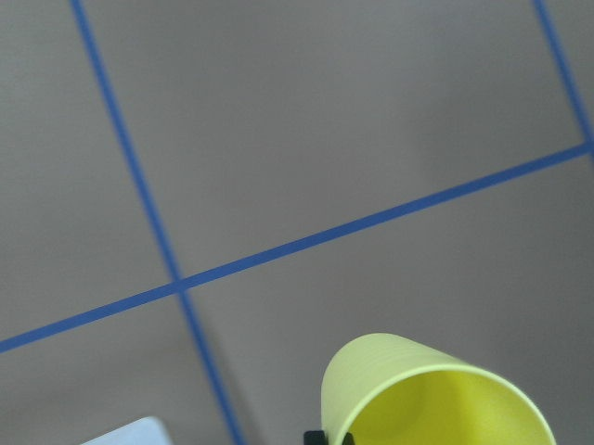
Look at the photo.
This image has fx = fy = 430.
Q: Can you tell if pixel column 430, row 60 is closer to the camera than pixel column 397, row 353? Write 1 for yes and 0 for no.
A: 0
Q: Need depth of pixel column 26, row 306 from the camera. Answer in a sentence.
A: From the lens, pixel column 26, row 306 is about 0.390 m away.
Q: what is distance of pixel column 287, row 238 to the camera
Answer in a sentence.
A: The range from the camera to pixel column 287, row 238 is 0.388 m.
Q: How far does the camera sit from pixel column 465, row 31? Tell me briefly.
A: Pixel column 465, row 31 is at a depth of 0.386 m.
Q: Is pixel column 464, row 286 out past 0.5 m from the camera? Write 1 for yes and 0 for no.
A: 0
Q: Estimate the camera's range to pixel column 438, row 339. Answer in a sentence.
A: The range from the camera to pixel column 438, row 339 is 0.387 m.
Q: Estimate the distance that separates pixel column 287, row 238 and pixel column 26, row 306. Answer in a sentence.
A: Between pixel column 287, row 238 and pixel column 26, row 306, the distance is 0.244 m.
